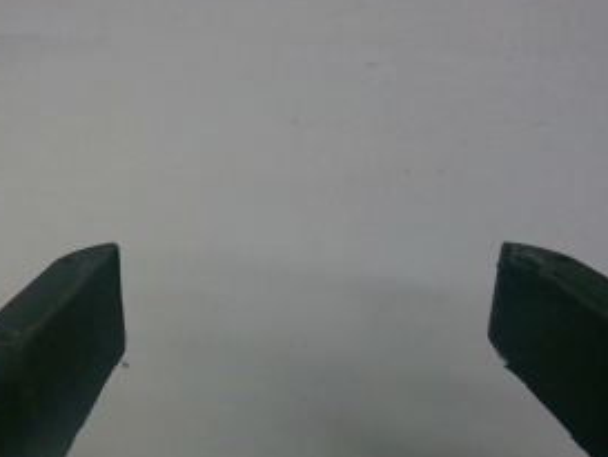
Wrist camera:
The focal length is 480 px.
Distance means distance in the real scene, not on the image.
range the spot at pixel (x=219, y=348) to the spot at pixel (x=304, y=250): 4.4 centimeters
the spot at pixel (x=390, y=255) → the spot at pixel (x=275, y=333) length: 4.8 centimeters
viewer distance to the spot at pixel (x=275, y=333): 14.9 centimeters
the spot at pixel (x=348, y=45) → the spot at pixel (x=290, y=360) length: 16.0 centimeters
